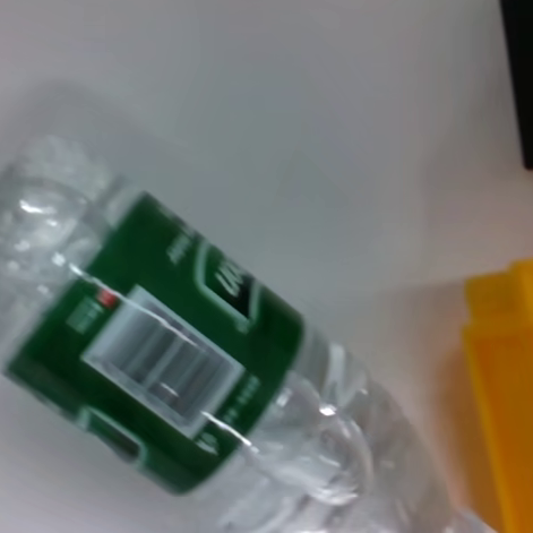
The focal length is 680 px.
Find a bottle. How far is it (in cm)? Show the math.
Pixel: (74, 283)
Edge pixels: (140, 470), (281, 301)
Size in the image = √((281 - 140)² + (470 - 301)²) = 220 px
Physical size ≈ 5.7 cm
Depth = focal length · physical size / size in the image = 680 · 5.7 / 220 = 17.6 cm
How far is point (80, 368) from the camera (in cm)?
16.4
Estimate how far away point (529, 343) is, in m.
0.185
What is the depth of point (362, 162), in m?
0.244
